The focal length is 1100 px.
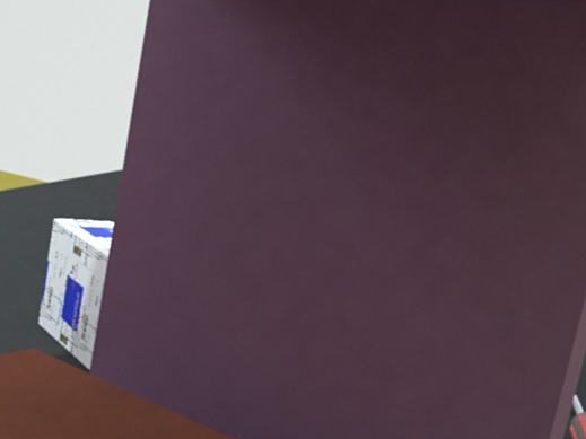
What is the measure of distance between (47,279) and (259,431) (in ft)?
0.875

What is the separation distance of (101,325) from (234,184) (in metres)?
0.140

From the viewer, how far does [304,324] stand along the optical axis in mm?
533

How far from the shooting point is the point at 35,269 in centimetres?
91.5

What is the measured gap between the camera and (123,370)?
632 mm

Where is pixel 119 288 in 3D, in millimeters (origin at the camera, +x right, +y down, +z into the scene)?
(-100, 40, 635)

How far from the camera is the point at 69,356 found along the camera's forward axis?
2.364ft

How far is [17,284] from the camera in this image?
2.820 feet

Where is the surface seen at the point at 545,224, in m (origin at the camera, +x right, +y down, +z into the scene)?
(0.102, 0.002, 0.440)

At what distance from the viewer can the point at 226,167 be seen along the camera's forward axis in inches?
22.52

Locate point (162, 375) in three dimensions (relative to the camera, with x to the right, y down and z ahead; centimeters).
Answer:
(-7.3, 8.6, 60.8)

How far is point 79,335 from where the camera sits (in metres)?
0.715

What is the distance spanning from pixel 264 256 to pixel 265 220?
0.018 m

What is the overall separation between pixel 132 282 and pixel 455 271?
8.84 inches

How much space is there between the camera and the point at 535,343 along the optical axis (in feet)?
1.453

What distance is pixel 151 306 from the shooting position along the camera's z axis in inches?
24.18
